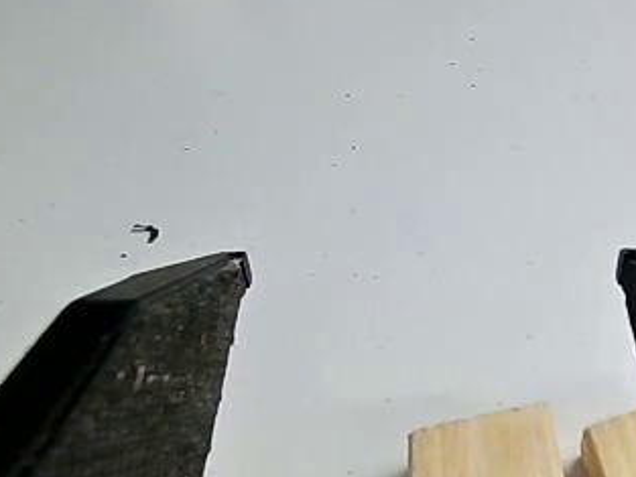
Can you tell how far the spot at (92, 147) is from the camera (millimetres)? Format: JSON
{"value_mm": 323}

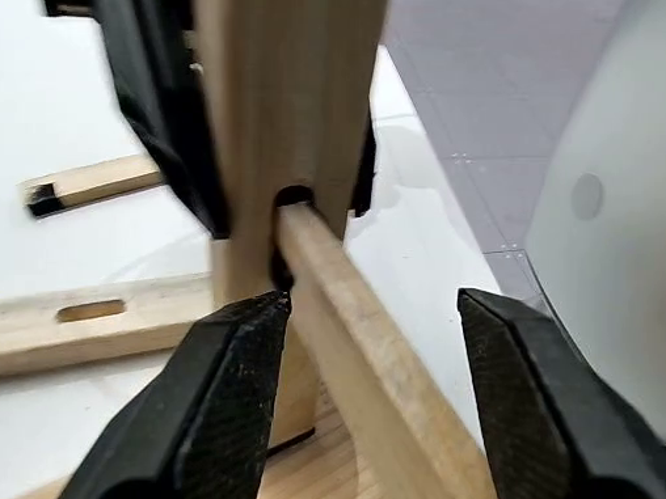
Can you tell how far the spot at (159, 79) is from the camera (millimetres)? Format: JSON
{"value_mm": 94}

